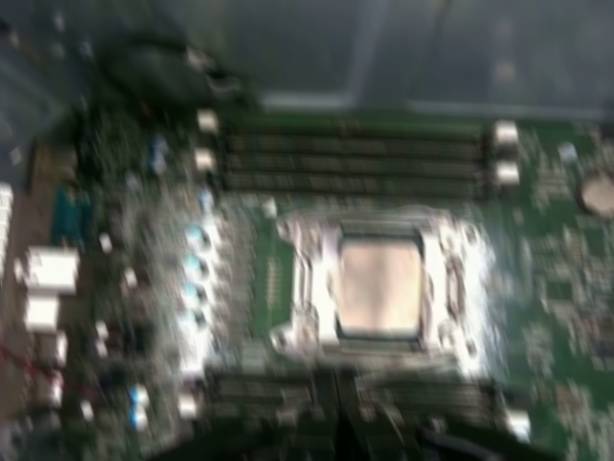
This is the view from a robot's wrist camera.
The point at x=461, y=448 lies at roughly 4 in from the camera.
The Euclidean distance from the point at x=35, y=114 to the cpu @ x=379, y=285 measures 6 in.
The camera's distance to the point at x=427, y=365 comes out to 8 in.
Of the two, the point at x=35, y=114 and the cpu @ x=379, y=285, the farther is the cpu @ x=379, y=285.
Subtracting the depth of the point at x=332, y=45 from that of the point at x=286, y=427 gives -2 in.
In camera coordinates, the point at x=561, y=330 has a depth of 8 in.
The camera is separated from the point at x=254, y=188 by 8 in.
